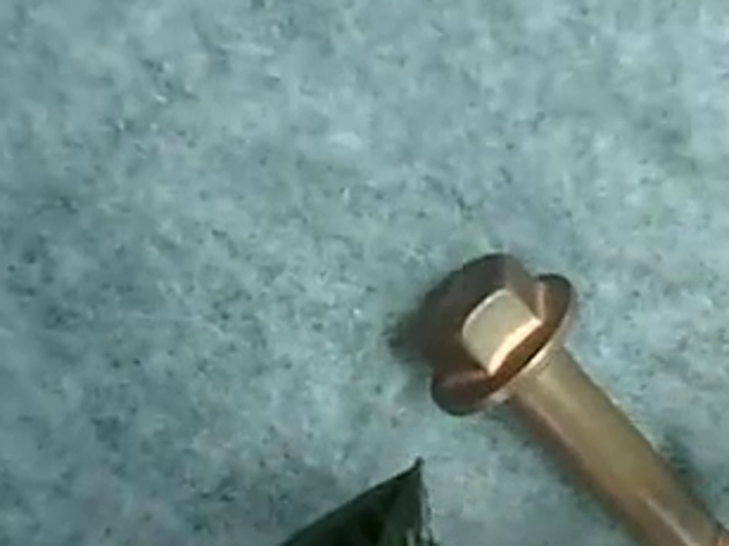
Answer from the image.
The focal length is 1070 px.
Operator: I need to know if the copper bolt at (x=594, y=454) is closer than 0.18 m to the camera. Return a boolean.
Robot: True
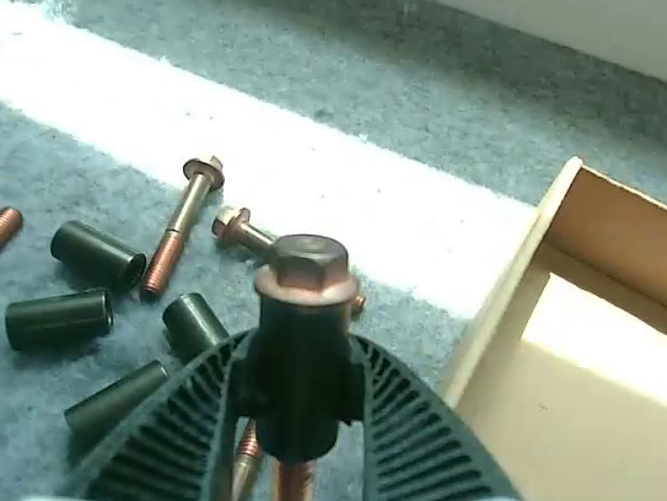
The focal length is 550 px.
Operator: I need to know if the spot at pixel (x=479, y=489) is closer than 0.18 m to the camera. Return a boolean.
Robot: True
